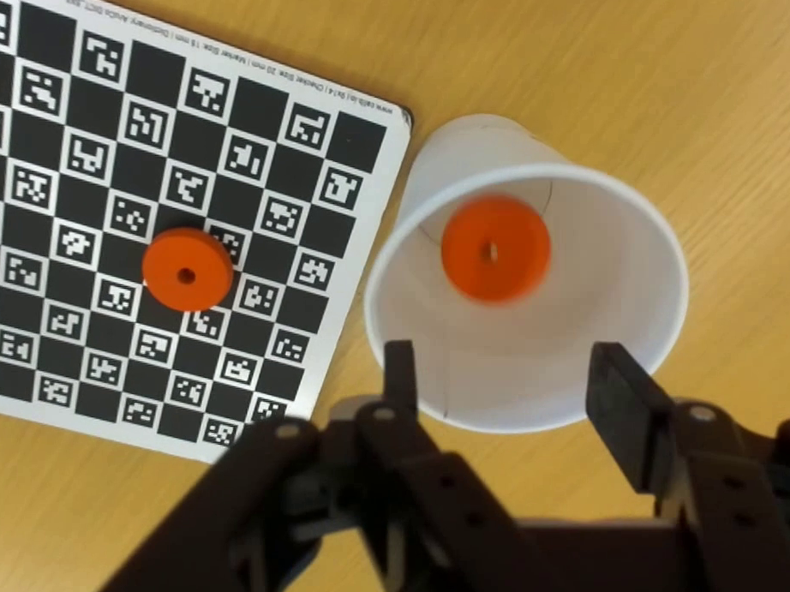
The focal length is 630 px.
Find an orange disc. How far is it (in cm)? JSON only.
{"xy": [494, 284], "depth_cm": 22.0}
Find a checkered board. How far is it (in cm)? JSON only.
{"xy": [362, 232], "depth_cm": 26.7}
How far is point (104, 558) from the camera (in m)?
0.393
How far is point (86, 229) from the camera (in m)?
0.263
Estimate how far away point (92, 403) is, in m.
0.303
